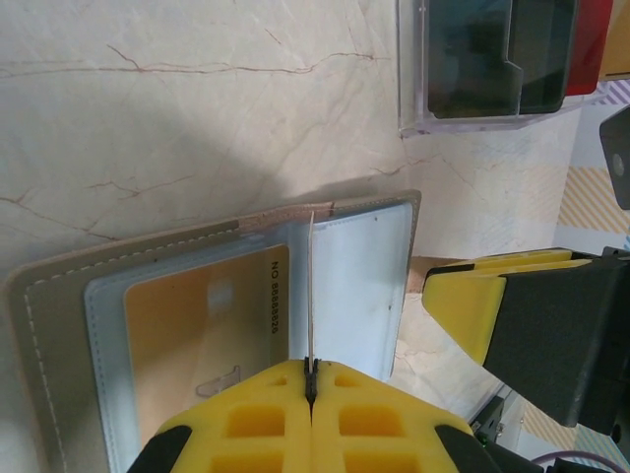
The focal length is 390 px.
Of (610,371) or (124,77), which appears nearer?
(124,77)

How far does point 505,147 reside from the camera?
29.8 centimetres

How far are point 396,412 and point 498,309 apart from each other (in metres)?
0.09

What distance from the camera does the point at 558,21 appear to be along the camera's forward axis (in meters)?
0.15

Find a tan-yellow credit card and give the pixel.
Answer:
(197, 325)

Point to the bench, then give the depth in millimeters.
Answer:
[148, 118], 94 millimeters

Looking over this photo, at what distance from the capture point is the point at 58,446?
89 millimetres

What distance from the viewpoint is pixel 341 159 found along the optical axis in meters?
0.15

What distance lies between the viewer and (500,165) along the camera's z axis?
0.980 ft

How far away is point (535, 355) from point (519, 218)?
0.886 feet

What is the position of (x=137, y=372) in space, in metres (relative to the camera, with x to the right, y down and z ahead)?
(-0.042, 0.033, 0.094)

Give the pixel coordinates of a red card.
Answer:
(591, 39)

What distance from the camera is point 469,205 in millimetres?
266

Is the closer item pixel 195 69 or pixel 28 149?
pixel 28 149

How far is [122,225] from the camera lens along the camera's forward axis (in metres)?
0.10

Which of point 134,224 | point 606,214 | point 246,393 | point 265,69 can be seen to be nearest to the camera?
point 246,393

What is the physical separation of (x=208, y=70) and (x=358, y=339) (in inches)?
4.72

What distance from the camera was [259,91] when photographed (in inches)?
4.60

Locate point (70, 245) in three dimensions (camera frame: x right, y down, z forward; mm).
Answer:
(-54, 2, 87)

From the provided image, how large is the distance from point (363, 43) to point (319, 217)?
70 mm

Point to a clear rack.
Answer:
(463, 123)
